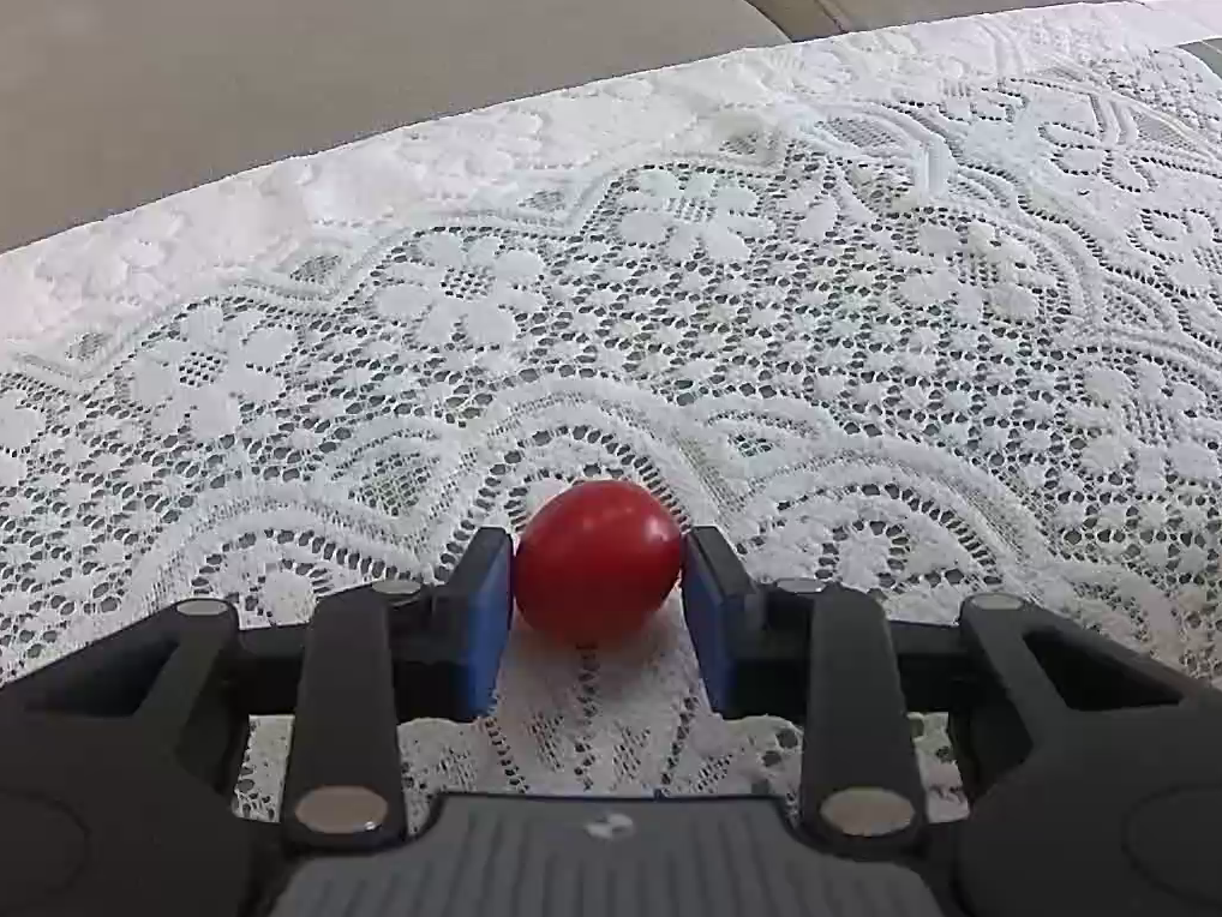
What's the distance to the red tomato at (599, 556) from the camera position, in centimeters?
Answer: Around 14.6 centimeters.
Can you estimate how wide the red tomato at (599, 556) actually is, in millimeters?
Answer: About 32 millimeters.
